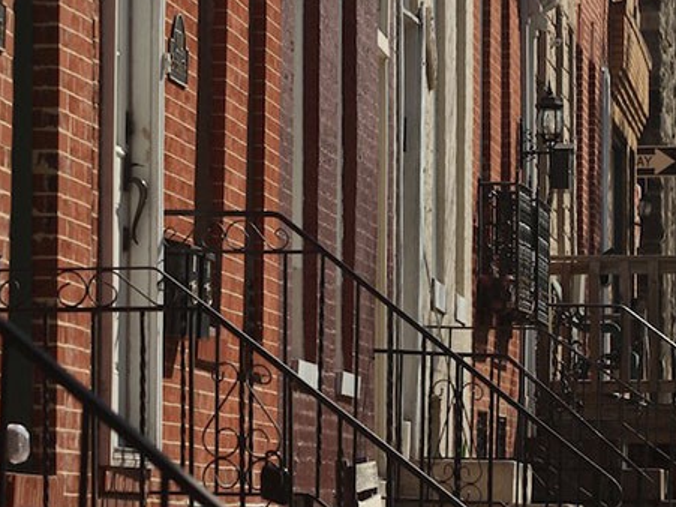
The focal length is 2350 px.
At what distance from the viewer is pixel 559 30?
23.8 meters

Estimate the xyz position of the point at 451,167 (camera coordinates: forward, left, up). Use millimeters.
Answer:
(17429, -842, 637)

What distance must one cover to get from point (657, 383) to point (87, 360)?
37.6ft

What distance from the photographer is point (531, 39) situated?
855 inches

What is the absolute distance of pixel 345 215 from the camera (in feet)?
44.3

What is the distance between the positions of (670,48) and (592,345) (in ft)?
56.5

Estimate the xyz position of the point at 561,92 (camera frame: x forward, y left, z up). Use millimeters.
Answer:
(23994, -2270, 1638)

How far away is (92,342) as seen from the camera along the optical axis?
8.79 meters

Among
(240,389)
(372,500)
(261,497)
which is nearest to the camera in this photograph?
(240,389)

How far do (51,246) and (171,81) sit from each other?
6.15 ft

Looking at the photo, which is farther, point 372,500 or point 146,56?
point 372,500

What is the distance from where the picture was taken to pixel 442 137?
676 inches

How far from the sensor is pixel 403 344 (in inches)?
611

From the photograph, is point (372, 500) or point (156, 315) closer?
point (156, 315)

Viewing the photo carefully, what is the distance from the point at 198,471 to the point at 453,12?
784cm

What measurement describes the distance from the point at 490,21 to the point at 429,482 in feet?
36.8

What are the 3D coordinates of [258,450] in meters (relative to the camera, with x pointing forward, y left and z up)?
(11.22, 0.38, -0.94)

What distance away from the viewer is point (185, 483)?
5.41 meters

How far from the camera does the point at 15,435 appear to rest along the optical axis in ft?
26.6

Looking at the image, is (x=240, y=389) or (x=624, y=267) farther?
(x=624, y=267)

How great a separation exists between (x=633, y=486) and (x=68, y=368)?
33.5 feet

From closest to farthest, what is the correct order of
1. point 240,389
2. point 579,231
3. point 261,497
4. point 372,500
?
point 240,389
point 261,497
point 372,500
point 579,231

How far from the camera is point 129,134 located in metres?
9.70
